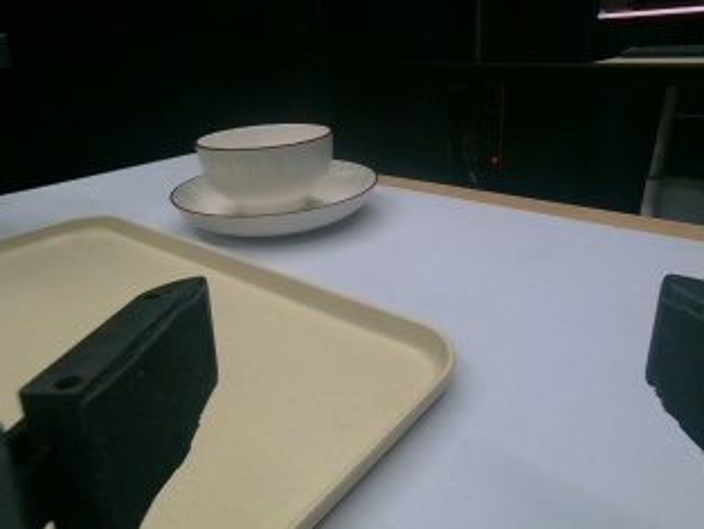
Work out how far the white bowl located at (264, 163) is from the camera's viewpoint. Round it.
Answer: 39 centimetres
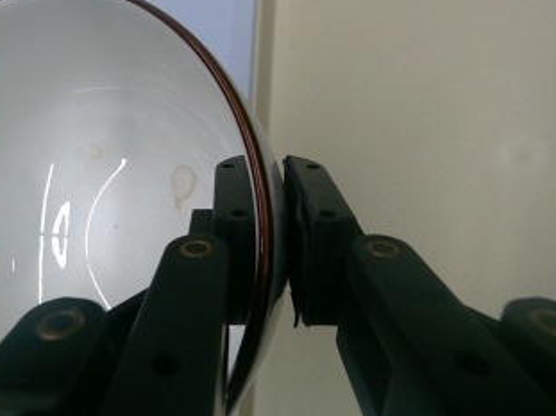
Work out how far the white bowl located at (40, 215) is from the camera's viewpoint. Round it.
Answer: 16 centimetres
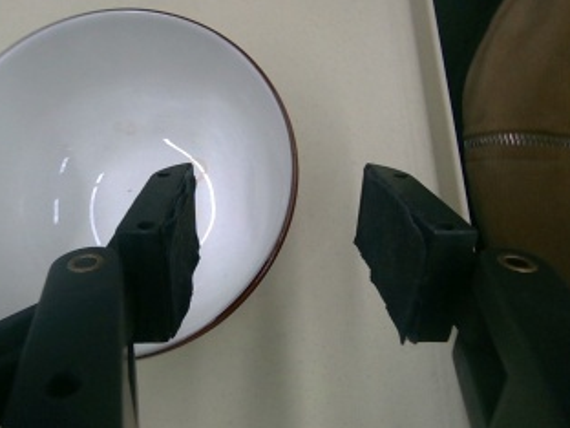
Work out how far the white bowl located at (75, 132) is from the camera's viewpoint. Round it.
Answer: 17 centimetres
